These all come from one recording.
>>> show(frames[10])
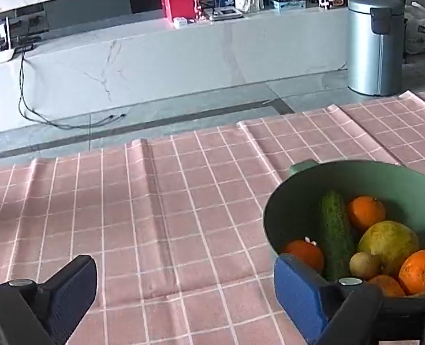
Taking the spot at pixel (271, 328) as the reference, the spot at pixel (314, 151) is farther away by 0.252 m.
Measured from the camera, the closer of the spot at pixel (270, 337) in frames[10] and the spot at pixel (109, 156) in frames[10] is the spot at pixel (270, 337) in frames[10].
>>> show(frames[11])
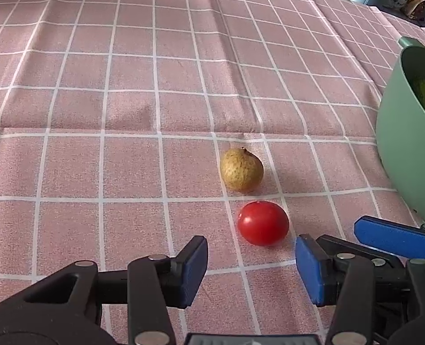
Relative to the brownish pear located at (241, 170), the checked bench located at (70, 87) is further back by 0.030 m.
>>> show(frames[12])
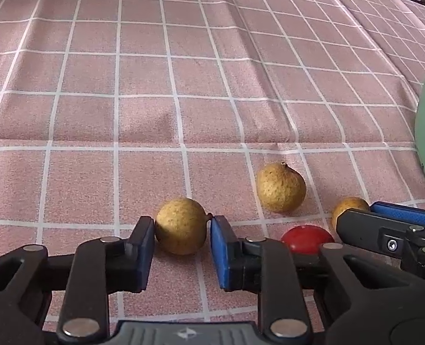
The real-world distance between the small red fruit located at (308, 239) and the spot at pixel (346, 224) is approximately 0.022 m.
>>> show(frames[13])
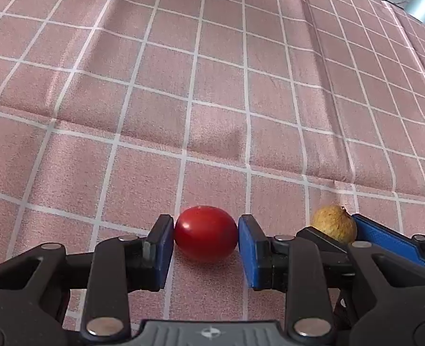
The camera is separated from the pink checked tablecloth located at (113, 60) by 0.216 m.
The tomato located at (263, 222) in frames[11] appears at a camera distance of 0.181 m.
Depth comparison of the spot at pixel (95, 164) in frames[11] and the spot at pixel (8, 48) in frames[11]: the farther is the spot at pixel (8, 48) in frames[11].
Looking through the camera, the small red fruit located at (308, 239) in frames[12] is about 0.163 m away.
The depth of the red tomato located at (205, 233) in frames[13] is 0.146 m.
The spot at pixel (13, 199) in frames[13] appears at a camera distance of 0.153 m.
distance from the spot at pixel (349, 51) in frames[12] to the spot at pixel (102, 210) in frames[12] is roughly 0.285 m
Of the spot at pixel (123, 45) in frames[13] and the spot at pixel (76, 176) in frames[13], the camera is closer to the spot at pixel (76, 176) in frames[13].
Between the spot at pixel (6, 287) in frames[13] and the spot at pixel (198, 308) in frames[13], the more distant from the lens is the spot at pixel (198, 308) in frames[13].
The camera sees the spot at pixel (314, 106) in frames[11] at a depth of 0.280 m.
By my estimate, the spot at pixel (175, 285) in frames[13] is 0.160 m from the camera.
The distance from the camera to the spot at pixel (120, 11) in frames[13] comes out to 0.243 m.
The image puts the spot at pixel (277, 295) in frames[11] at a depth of 0.178 m.
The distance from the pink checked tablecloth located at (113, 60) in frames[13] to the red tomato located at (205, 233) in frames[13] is 0.135 m.
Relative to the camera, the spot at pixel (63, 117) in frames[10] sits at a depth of 1.766 m.
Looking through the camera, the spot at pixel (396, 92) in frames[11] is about 0.215 m away.
